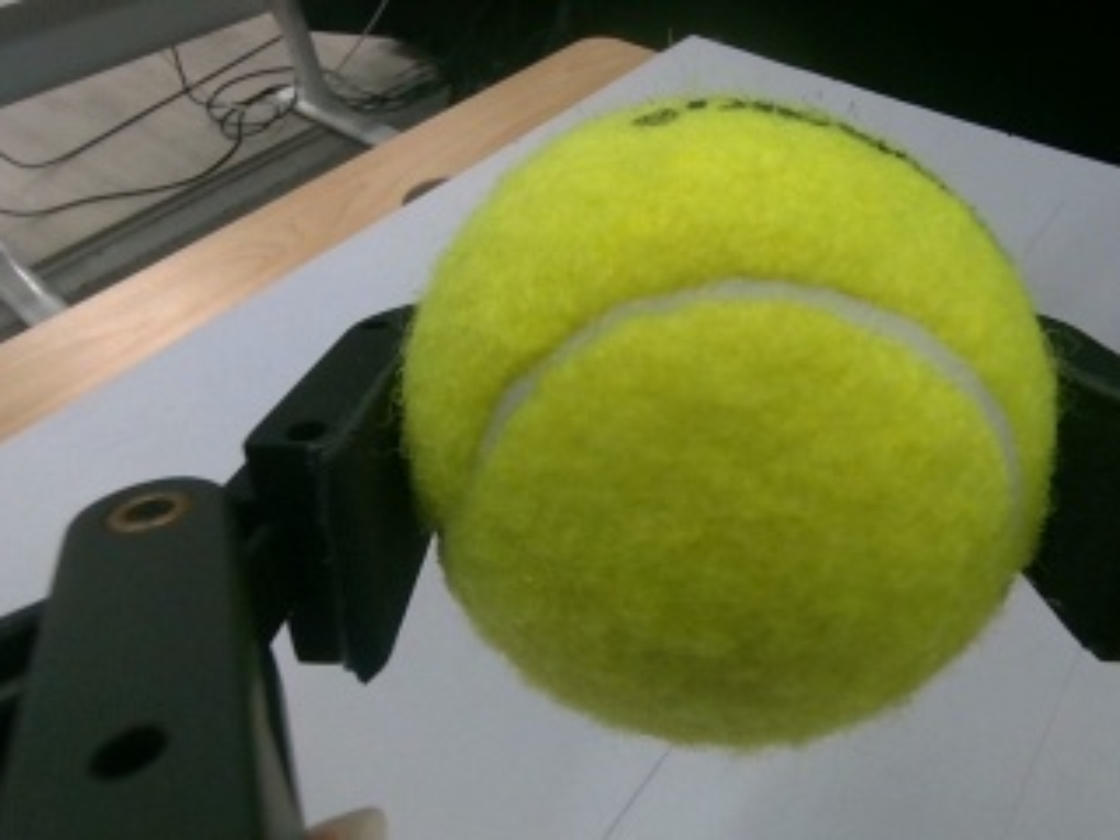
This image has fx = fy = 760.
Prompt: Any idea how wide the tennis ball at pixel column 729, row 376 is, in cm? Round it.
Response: 7 cm

